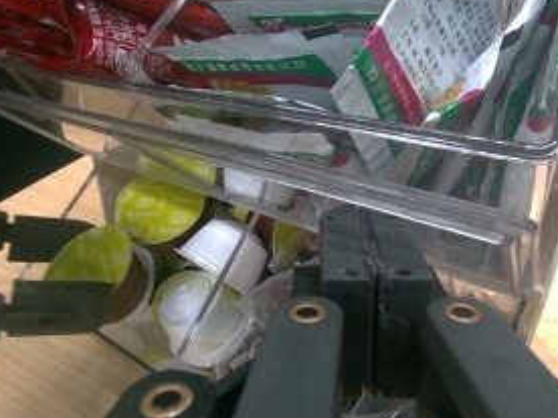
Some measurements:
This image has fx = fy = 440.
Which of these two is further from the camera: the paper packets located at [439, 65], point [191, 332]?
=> point [191, 332]
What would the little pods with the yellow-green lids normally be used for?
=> Making coffee or similar drinks
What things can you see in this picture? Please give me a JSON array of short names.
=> ["coffee capsules", "red packets", "white and green packets", "clear plastic container", "dark gripper", "wooden surface"]
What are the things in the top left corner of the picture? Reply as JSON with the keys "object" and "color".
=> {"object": "packets", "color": "red"}
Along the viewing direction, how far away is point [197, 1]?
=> 16.4 centimeters
